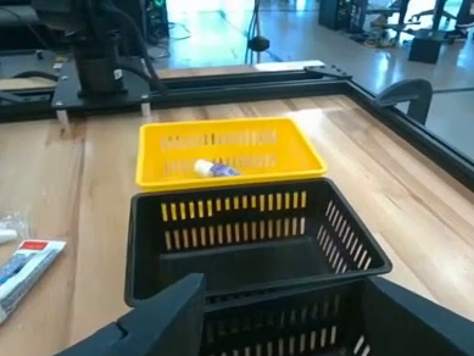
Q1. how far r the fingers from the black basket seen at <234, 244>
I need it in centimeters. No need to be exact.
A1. about 22 centimeters

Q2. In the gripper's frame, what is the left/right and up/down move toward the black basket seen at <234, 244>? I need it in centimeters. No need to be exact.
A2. left: 3 centimeters, down: 8 centimeters

